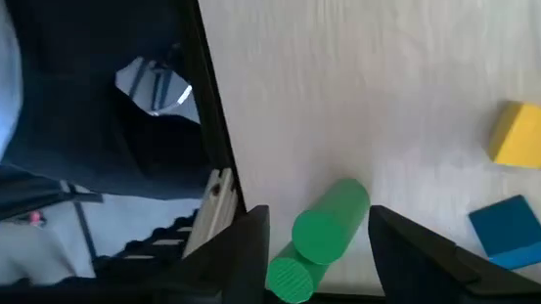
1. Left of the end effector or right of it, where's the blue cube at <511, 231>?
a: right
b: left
a
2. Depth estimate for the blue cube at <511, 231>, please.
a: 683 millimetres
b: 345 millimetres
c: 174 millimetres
c
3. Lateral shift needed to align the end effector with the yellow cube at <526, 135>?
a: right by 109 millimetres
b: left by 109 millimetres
a
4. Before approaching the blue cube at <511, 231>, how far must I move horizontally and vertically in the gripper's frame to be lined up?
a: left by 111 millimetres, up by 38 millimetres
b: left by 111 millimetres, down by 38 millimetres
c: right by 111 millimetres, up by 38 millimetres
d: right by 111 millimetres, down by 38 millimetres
d
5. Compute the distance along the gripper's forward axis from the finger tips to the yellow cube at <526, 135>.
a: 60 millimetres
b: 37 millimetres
a
